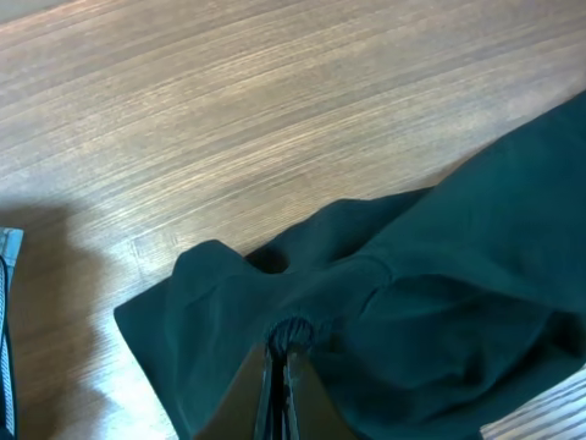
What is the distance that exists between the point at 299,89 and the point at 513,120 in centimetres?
21.4

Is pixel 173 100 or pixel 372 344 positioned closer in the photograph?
pixel 372 344

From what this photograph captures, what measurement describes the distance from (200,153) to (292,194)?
9.7 centimetres

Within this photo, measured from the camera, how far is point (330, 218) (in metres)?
0.344

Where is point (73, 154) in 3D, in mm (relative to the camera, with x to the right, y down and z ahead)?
(-212, -63, 376)

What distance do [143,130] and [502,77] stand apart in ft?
1.200

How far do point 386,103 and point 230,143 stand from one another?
0.160 metres

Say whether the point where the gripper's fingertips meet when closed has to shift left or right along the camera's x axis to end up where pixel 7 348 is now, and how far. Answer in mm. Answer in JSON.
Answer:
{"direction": "left", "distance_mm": 202}

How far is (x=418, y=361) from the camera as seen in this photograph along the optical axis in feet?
0.996

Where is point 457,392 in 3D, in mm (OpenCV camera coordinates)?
(124, 131, 302)

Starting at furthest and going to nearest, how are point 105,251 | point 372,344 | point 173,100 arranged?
1. point 173,100
2. point 105,251
3. point 372,344

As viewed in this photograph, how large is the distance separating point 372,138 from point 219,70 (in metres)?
0.170

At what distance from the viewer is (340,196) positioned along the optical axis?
372mm

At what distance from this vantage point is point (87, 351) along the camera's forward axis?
0.331 m

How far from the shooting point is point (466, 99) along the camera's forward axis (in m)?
0.401

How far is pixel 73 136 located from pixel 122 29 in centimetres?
12.8

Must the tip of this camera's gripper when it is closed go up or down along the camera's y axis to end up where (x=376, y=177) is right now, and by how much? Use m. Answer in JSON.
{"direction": "up", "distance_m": 0.074}

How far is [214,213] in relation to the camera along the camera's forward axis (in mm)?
365

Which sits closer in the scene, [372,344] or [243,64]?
[372,344]

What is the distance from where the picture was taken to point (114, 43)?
408 mm

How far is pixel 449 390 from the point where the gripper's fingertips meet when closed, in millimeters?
260

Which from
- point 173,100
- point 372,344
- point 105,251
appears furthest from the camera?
point 173,100

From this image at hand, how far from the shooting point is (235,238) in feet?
1.178

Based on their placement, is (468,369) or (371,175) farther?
(371,175)

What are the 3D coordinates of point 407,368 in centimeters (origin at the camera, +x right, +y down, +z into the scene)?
(8.6, 11.2, 30.2)

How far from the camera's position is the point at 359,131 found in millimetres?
389

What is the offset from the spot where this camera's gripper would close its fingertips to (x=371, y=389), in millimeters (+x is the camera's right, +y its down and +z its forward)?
(63, 93, 204)
